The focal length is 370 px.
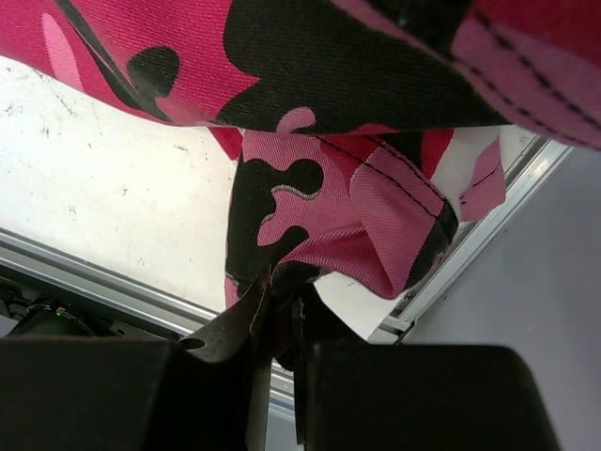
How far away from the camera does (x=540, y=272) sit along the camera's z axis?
6.99 inches

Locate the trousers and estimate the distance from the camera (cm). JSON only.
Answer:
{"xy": [338, 216], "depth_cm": 12.7}

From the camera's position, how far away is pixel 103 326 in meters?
0.325

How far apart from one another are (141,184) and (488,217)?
196 millimetres

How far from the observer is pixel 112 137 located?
20.0 centimetres

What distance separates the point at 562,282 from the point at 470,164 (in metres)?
0.071

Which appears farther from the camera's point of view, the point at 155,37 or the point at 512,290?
the point at 512,290

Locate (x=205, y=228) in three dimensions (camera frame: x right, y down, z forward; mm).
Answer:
(-60, -1, 230)

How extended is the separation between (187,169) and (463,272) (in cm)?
17.6

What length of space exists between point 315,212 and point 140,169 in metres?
0.130

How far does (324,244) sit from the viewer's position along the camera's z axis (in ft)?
0.399

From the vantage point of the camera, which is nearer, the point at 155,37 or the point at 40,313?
the point at 155,37

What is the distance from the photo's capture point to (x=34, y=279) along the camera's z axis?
0.311 meters

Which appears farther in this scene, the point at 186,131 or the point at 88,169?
the point at 88,169

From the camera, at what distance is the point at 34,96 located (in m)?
0.193

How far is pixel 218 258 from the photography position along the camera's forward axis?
246 millimetres

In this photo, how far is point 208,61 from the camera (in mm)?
93

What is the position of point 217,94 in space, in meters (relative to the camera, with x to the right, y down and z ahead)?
(-0.022, -0.036, 0.096)
